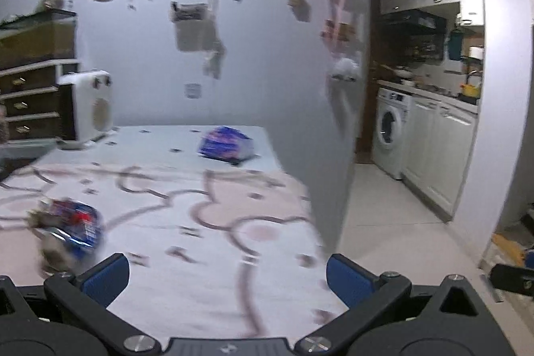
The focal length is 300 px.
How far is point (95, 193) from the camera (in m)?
0.565
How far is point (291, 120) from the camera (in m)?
1.137
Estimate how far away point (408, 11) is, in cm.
210.5
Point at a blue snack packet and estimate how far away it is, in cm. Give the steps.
Pixel: (227, 144)
Opposite edges: (203, 138), (253, 152)
Size in pixels = sqrt((253 - 203)^2 + (152 - 138)^2) = 52 px
Actual size ≈ 13.5 cm
Depth = focal length * actual size / size in pixels = 300 * 13.5 / 52 = 77.9 cm
